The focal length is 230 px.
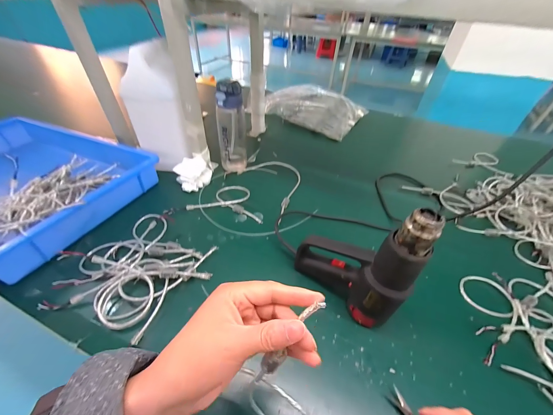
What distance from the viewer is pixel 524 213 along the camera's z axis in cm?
55.8

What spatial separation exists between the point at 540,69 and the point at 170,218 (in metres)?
1.90

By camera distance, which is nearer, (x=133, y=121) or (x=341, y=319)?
(x=341, y=319)

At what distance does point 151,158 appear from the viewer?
0.57 meters

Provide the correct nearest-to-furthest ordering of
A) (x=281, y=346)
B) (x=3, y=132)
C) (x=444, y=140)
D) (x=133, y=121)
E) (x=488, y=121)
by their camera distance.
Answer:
(x=281, y=346) < (x=133, y=121) < (x=3, y=132) < (x=488, y=121) < (x=444, y=140)

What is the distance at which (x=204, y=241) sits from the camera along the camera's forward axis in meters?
0.50

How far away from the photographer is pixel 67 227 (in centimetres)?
43.6

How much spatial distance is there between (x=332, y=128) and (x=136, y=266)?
2.461ft

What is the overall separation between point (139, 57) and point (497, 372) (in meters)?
0.85

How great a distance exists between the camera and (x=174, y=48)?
47.2cm

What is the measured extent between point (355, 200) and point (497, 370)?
0.42 meters

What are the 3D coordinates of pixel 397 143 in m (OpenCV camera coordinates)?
(0.432, -0.226, 0.833)

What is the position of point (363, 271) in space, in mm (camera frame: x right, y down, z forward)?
(131, 96, 350)

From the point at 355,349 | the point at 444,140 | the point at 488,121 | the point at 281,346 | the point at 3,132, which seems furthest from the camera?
the point at 444,140

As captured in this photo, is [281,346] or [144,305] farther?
[144,305]

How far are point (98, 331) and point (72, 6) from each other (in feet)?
2.19

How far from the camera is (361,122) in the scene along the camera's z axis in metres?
0.96

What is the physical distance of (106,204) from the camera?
50.1cm

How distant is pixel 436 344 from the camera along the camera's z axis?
377 mm

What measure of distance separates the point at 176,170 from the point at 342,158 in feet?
1.61

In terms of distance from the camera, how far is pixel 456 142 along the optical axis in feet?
5.42

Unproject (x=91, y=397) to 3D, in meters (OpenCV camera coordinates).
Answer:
(-0.128, 0.131, 0.162)

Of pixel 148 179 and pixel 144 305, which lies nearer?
pixel 144 305
